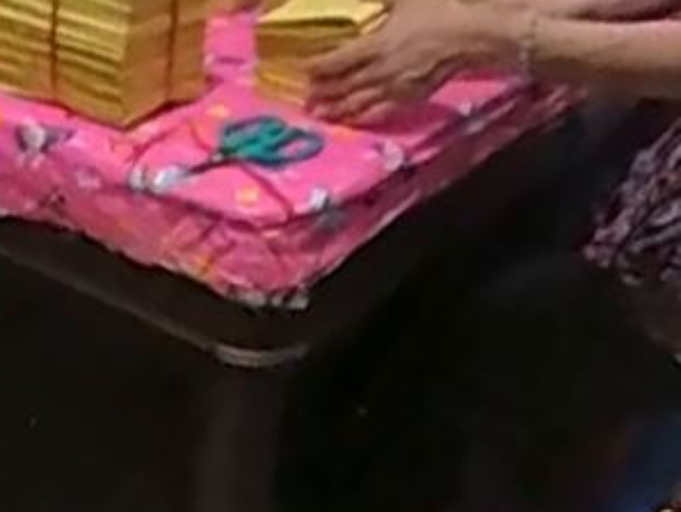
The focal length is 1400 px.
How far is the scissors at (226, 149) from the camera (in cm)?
116.4
